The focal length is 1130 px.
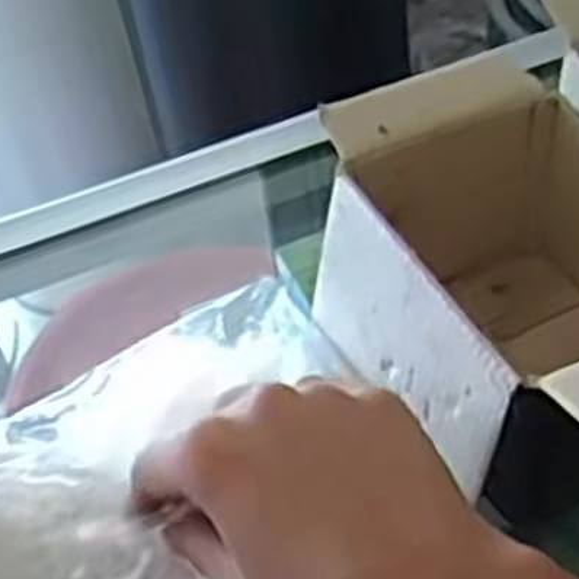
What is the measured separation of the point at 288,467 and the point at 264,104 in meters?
0.750

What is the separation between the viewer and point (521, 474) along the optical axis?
53.3 cm

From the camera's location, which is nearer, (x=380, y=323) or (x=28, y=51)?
(x=380, y=323)

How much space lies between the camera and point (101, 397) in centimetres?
42.4

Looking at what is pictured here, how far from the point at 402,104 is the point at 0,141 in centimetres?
78.4

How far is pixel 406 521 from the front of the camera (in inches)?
11.05

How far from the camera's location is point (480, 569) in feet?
0.888

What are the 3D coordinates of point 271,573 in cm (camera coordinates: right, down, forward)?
(-0.5, 7.2, 28.5)

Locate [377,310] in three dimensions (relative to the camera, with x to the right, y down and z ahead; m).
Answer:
(0.030, 0.007, 0.386)

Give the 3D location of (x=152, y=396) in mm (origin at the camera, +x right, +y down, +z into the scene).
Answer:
(-50, 39, 418)

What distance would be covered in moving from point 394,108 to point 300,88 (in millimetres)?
616

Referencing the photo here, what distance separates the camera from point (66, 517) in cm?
38.7

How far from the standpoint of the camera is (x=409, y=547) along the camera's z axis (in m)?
0.271

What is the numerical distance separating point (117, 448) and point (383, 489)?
0.142 m

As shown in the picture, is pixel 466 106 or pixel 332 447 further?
pixel 466 106

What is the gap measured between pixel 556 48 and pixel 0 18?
2.443 ft

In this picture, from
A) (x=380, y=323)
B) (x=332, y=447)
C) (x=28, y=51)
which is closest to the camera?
(x=332, y=447)

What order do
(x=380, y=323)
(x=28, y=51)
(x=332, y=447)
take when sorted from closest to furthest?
1. (x=332, y=447)
2. (x=380, y=323)
3. (x=28, y=51)

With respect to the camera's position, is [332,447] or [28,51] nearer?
[332,447]

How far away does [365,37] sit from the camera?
1014mm

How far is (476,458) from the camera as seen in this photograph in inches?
13.61

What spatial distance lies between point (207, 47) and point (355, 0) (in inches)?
5.49

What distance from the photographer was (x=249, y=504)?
0.284 metres
